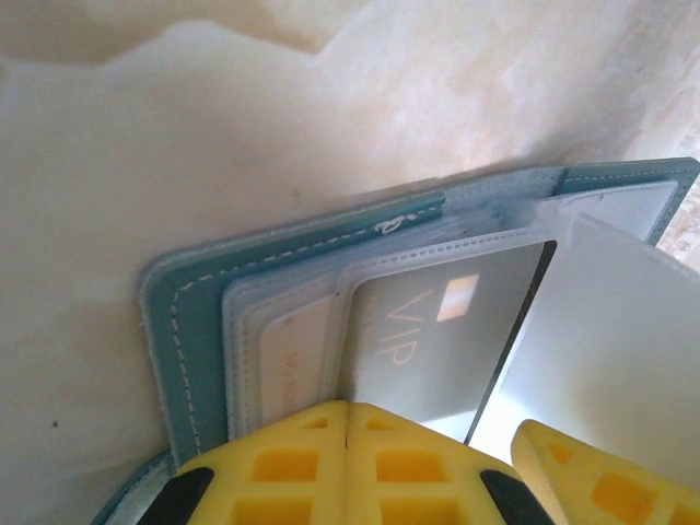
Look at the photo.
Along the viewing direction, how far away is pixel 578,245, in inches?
3.9in
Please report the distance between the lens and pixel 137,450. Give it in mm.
73mm
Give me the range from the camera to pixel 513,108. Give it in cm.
9.0cm
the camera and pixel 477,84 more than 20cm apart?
no
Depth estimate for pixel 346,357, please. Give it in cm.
8.3cm
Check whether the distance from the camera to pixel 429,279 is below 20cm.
yes
